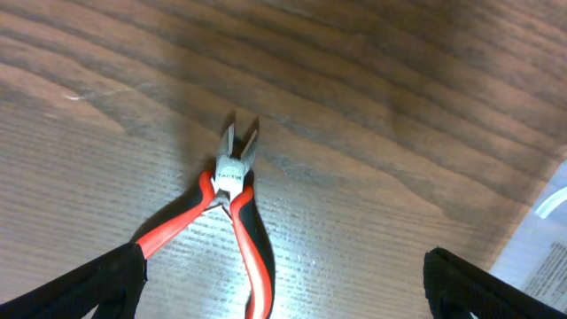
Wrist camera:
end effector to the pliers at x=223, y=194 axial: 4.6 centimeters
L/R of the pliers at x=223, y=194 w.r.t. gripper: left
